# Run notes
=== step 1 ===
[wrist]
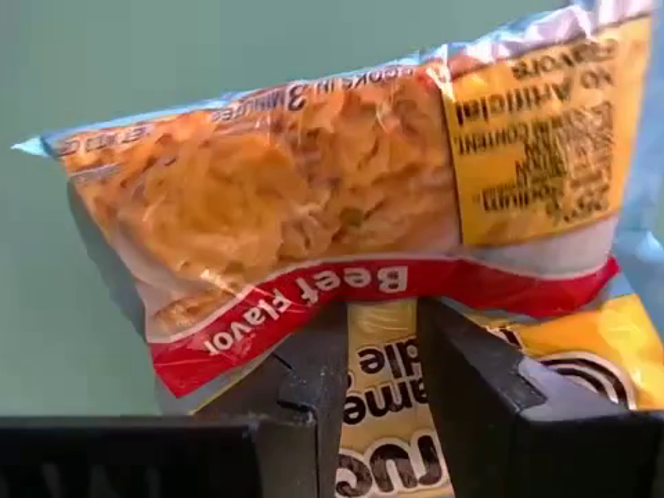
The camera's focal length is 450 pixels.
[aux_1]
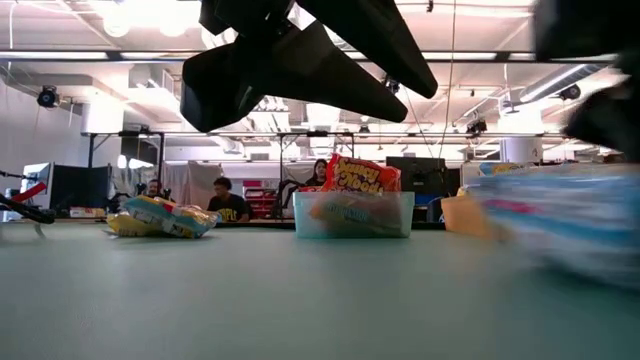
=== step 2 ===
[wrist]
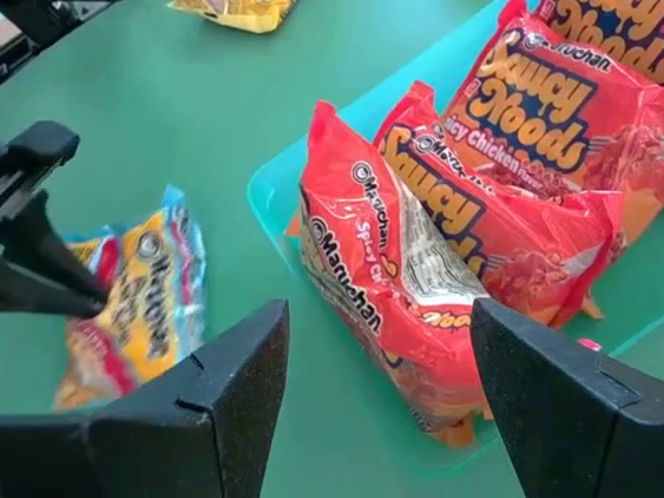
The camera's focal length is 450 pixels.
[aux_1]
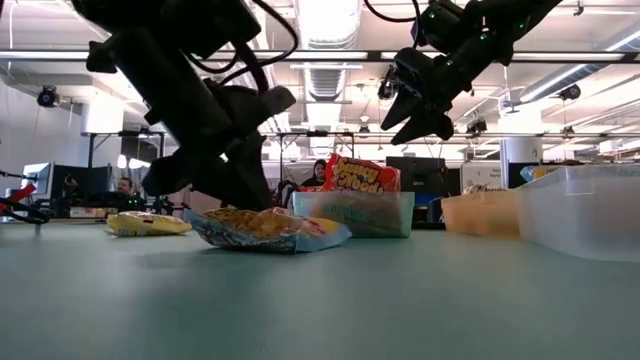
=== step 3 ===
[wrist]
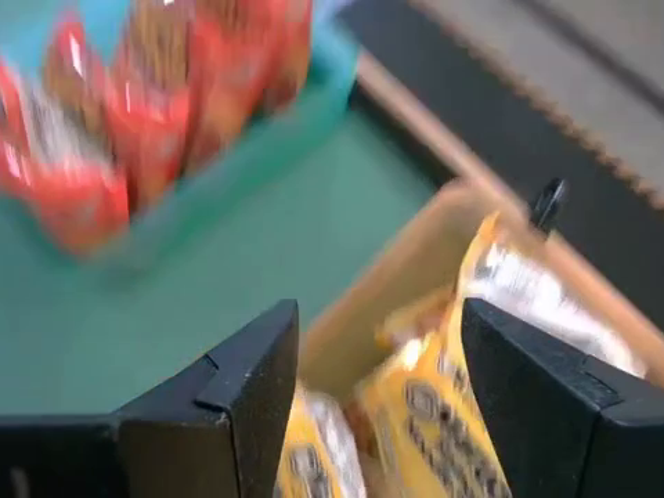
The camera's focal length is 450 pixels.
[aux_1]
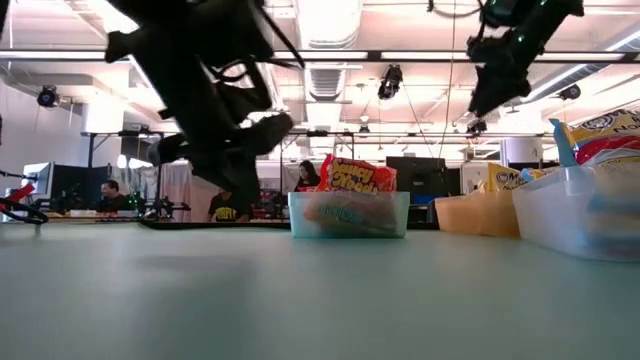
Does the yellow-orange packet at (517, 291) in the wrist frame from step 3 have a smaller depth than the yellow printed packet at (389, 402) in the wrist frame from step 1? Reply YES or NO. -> NO
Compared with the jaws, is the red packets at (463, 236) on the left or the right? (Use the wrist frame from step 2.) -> Right
